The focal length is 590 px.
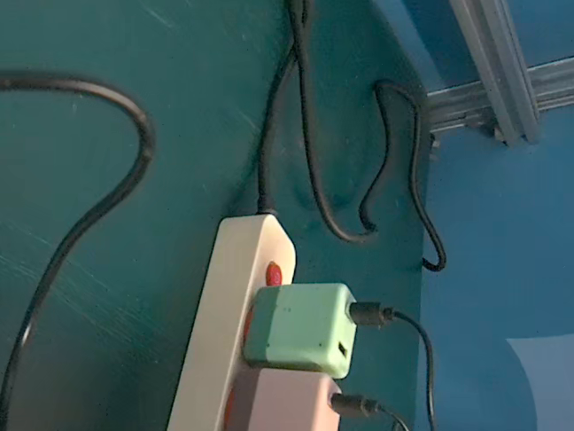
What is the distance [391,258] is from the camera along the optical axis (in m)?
0.631

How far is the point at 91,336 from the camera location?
247mm

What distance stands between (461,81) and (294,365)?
20.81 inches

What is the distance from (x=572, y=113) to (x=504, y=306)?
0.637ft

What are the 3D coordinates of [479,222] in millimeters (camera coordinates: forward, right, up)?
(773, 193, -14)

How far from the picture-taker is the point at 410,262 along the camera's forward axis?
2.268ft

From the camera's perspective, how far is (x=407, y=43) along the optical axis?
0.691 m

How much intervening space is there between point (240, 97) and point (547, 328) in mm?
475

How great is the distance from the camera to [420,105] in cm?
73.6

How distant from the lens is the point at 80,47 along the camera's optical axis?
255mm

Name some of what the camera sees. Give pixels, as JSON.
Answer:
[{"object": "black cable", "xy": [29, 322]}]

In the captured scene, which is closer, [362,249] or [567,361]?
[362,249]

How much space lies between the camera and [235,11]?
384 millimetres

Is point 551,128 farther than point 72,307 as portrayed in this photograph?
Yes

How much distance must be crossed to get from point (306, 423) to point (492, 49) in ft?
1.526

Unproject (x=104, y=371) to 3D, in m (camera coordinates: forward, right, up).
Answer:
(0.253, -0.079, -0.064)

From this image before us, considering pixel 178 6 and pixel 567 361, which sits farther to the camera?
pixel 567 361

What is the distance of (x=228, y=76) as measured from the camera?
0.372 m
